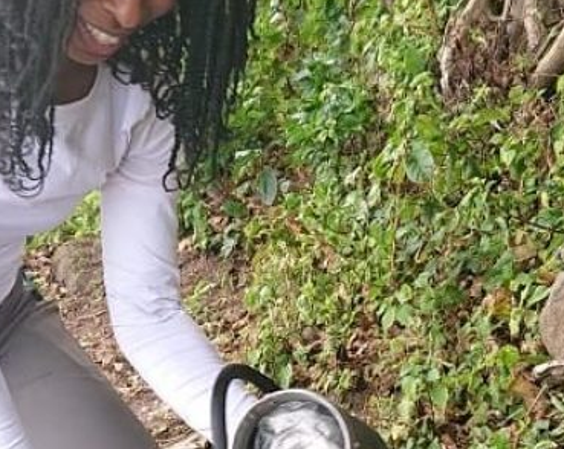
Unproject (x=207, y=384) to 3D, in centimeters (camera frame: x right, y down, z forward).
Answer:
(-12, 26, 198)

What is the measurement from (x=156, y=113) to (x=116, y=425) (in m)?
0.52

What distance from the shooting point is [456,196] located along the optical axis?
123 inches

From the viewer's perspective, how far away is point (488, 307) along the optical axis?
2.87m

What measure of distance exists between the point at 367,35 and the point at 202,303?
1.13 m

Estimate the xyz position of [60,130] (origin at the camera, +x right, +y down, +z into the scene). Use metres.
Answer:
(-0.34, -0.15, 1.89)

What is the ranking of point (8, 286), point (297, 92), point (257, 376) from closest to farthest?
point (257, 376), point (8, 286), point (297, 92)

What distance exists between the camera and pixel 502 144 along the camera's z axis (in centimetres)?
306

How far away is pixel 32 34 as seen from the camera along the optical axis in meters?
1.73

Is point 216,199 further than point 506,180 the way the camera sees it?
Yes

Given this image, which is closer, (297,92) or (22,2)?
(22,2)

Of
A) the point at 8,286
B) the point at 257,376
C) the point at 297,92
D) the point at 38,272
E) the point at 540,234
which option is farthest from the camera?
the point at 38,272

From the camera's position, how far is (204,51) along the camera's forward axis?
1976 mm

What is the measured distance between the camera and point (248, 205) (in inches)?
177

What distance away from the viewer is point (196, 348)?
2.02 m

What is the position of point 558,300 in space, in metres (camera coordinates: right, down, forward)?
(0.57, 0.16, 2.66)

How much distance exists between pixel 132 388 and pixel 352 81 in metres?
1.26

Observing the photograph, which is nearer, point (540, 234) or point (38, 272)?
point (540, 234)

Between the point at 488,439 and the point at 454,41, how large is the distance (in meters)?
1.20

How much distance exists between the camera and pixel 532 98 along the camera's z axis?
310 centimetres

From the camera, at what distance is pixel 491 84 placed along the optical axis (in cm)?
332

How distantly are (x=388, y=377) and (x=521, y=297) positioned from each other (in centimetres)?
48

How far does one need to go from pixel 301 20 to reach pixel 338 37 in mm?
339
